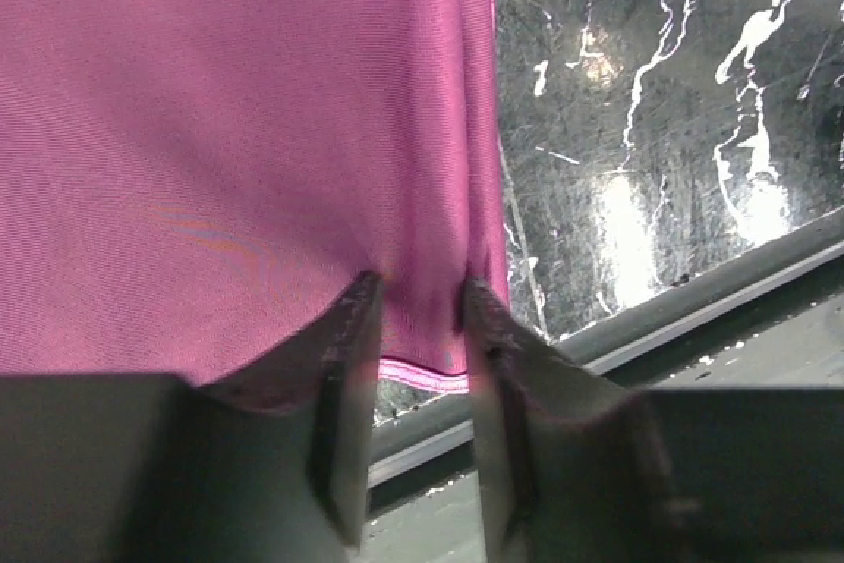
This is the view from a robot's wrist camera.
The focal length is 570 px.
Input: Is the cloth at column 230, row 60 on the gripper's right or left side? Answer in a sentence.
Output: To grasp the cloth at column 230, row 60, the jaws have to slide left.
